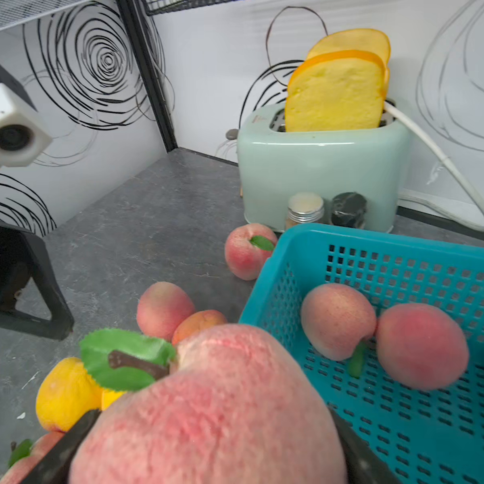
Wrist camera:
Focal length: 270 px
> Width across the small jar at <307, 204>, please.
41 millimeters
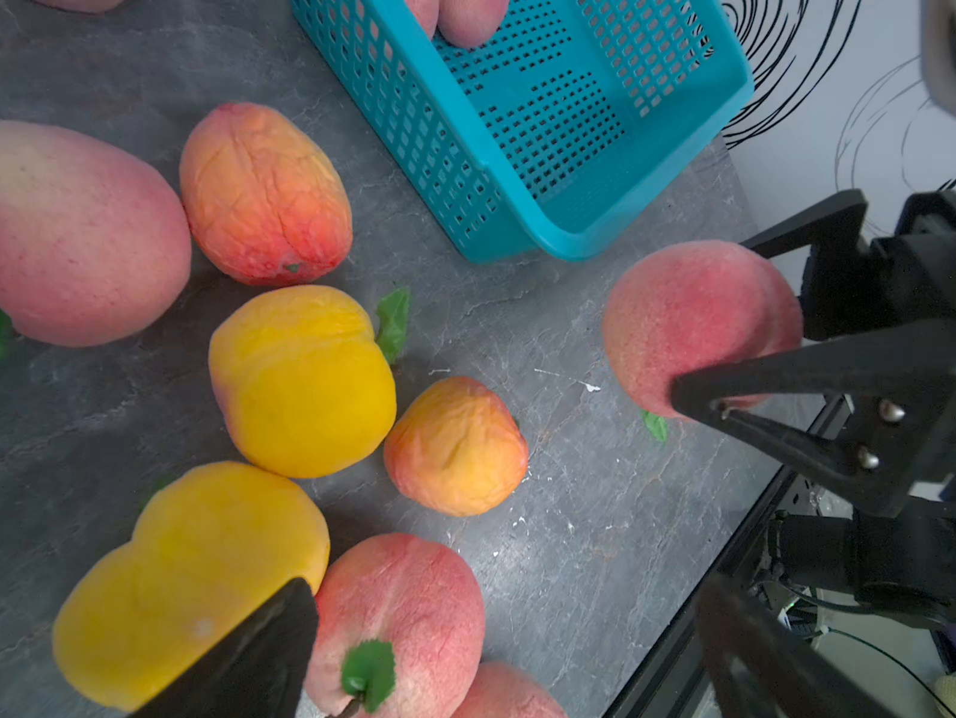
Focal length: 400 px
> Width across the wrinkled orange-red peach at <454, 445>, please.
66 millimeters
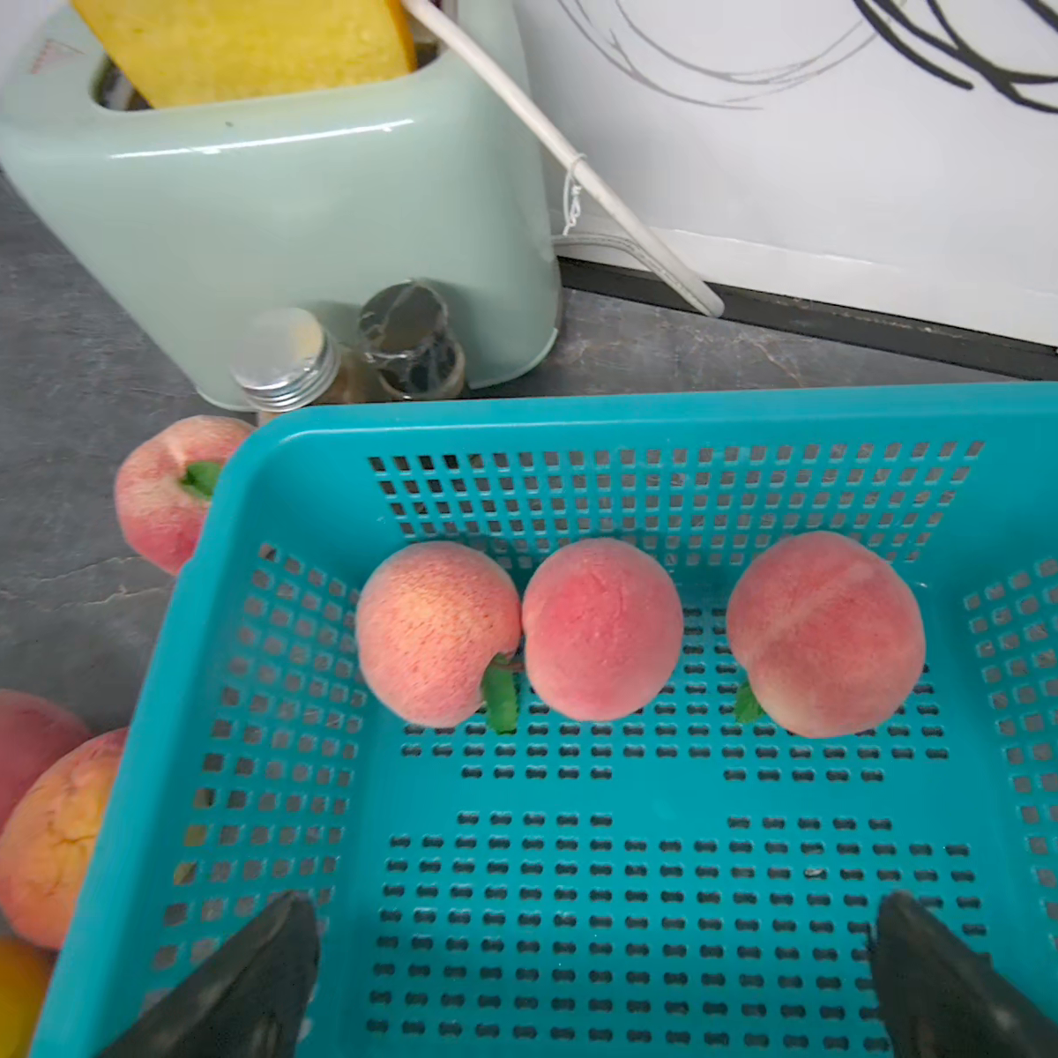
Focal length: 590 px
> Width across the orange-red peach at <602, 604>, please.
65 millimeters
